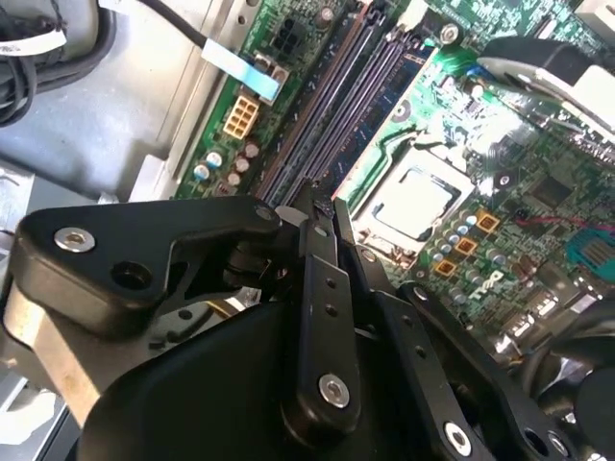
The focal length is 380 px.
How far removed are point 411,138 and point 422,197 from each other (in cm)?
3.4

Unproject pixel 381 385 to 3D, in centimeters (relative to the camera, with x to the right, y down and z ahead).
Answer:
(1.5, 3.2, 7.9)

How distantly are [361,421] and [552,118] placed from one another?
14.4 cm

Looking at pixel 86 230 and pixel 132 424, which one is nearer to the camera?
pixel 132 424

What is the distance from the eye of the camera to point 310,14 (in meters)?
0.17

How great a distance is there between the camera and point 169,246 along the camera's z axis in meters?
0.08

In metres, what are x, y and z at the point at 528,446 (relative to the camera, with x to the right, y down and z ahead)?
(0.043, 0.042, 0.073)

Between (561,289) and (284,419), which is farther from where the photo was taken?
(561,289)

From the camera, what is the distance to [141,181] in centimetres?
20.9

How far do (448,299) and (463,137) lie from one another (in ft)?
0.35

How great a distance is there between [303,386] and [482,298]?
23.1cm

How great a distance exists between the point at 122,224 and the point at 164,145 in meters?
0.14

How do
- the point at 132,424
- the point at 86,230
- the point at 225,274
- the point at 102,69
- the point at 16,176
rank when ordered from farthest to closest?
the point at 102,69 → the point at 16,176 → the point at 225,274 → the point at 86,230 → the point at 132,424

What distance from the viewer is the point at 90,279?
0.210ft

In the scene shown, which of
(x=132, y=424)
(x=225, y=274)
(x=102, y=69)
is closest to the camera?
(x=132, y=424)

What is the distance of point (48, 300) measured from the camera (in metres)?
0.07

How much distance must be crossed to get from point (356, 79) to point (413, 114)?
0.04m

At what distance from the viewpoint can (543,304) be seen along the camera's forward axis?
0.839ft

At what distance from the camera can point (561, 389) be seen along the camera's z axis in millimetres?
194

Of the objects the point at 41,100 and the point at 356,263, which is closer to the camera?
the point at 356,263

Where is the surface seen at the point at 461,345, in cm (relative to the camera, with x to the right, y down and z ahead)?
(4.1, 3.0, 9.9)

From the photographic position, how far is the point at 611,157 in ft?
0.51

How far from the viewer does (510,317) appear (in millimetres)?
264
